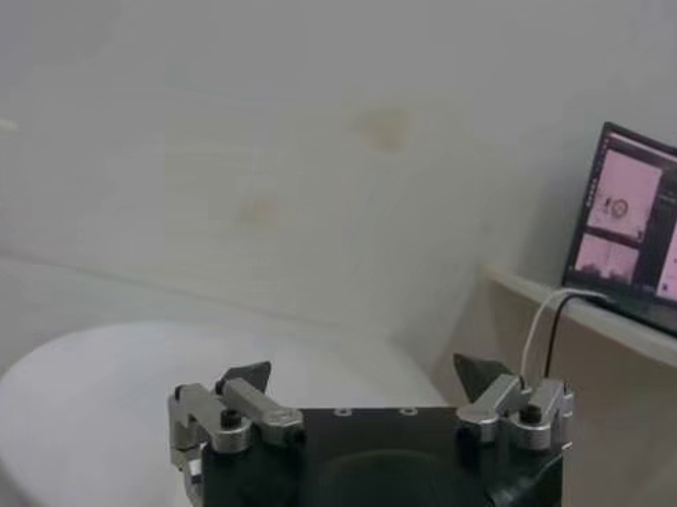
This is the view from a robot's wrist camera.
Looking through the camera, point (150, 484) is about 28 centimetres away.
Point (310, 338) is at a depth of 66 centimetres.
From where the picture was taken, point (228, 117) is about 65 centimetres away.
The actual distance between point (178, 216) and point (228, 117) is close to 16 centimetres.
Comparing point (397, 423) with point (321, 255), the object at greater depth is point (321, 255).
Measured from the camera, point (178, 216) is 67 centimetres away.
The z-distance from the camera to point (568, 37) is 73 centimetres.
